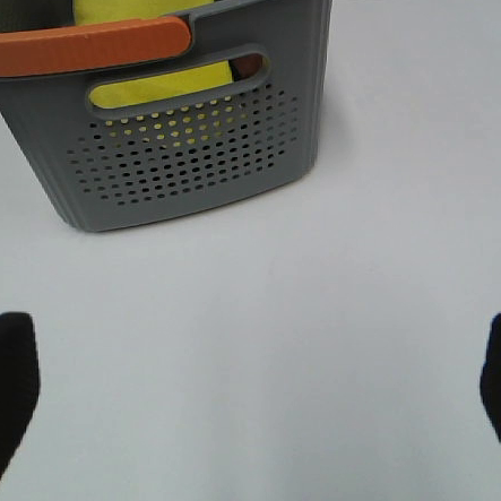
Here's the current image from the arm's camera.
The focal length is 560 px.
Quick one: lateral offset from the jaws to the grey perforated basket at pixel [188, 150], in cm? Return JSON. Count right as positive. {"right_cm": -5.1}
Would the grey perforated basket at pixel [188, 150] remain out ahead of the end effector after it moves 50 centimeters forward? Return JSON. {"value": false}
